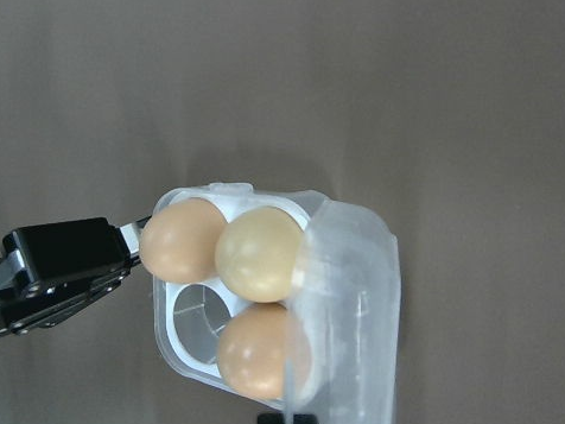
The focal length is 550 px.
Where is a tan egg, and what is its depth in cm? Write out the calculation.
Location: (179, 236)
Endpoints: (172, 282), (190, 198)
Apparent size = sqrt((190 - 172)^2 + (282 - 198)^2) = 86 px
Physical size: about 4.1 cm
Distance = focal length * physical size / apparent size = 550 * 4.1 / 86 = 26.2 cm
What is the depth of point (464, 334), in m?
0.238
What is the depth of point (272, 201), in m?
0.254
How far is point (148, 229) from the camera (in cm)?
26.9
